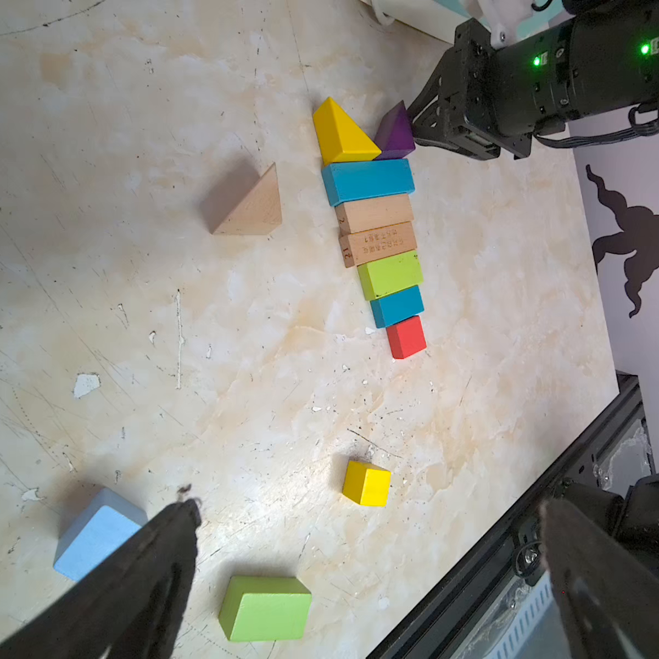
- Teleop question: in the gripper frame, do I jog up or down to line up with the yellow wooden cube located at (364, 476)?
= down
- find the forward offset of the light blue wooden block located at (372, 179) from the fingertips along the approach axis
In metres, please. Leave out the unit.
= 0.270
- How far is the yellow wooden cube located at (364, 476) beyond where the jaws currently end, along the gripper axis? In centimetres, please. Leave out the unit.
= 13.6
